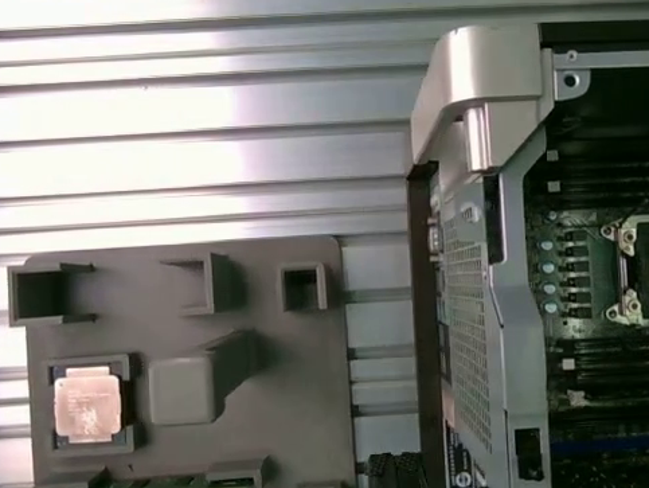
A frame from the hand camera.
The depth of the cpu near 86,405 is 354 mm.
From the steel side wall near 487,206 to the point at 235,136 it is 219 mm.
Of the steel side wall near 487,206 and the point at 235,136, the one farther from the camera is the point at 235,136.
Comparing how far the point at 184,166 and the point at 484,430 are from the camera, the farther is the point at 184,166.
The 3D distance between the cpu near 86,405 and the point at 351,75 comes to 286 mm.
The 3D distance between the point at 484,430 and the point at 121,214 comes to 283 mm.
